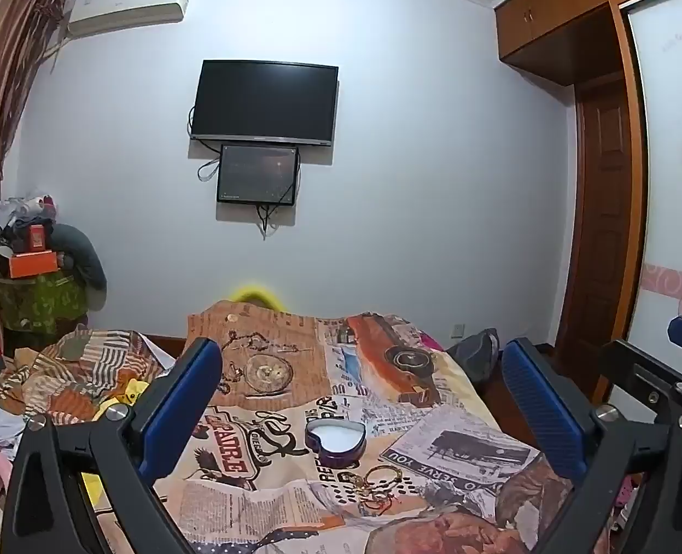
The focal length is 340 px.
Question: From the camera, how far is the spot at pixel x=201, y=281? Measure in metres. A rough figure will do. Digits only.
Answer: 1.7

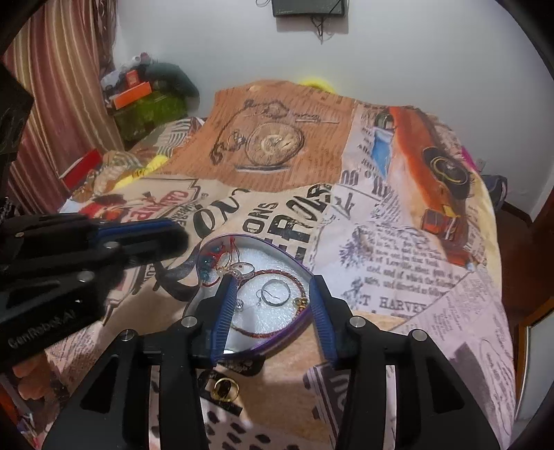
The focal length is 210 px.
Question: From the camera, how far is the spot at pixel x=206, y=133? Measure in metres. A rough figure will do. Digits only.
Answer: 0.5

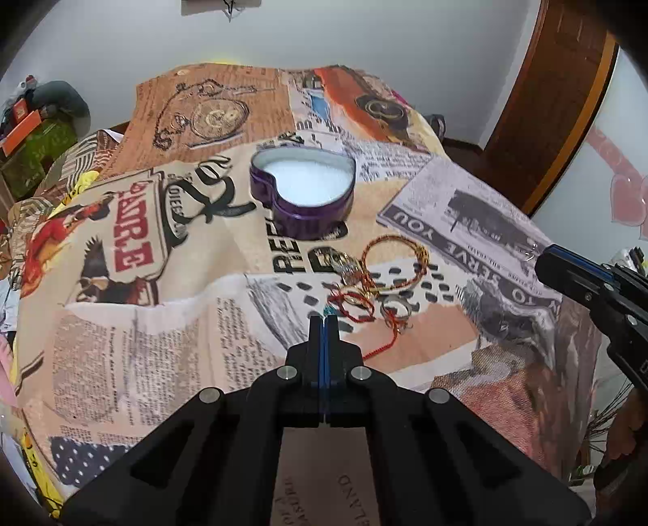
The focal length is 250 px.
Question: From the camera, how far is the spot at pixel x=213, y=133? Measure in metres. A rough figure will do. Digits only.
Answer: 0.4

